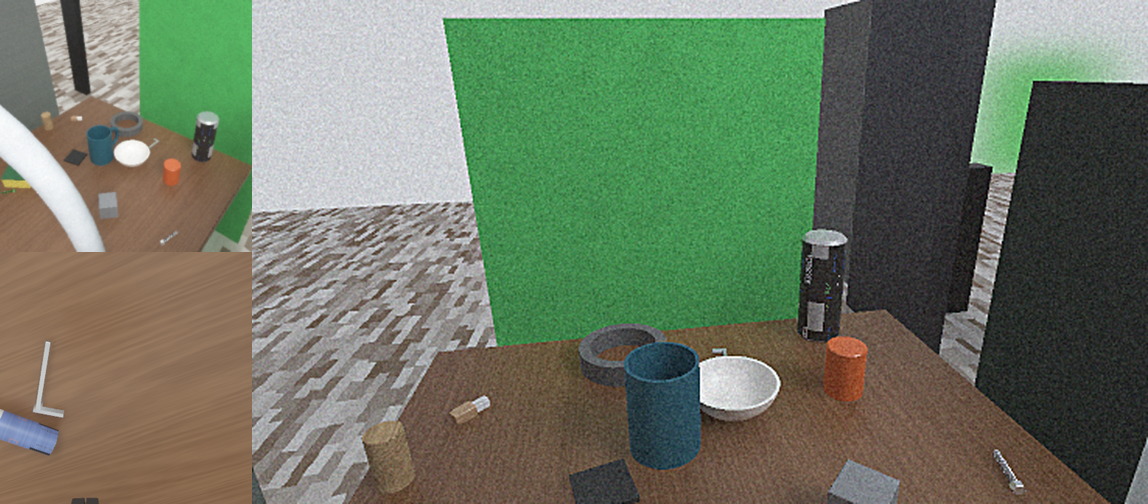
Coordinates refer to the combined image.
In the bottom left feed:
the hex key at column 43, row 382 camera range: 8.1 in.
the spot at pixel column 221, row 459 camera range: 10.3 in.
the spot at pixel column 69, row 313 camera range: 7.5 in.
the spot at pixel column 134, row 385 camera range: 8.6 in.
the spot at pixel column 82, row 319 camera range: 7.6 in.
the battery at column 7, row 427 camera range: 8.1 in.
